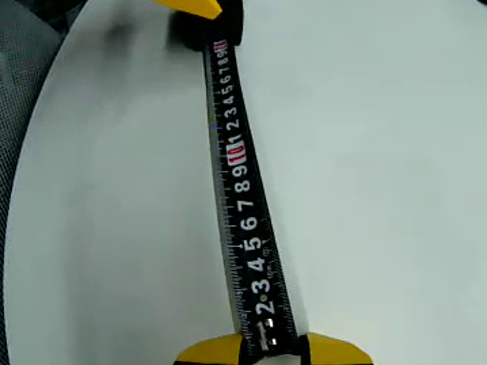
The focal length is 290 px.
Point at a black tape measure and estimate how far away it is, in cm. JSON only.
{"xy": [251, 259], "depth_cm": 11.8}
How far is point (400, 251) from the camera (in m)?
0.14
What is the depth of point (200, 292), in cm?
13.4
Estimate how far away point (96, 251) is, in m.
0.14
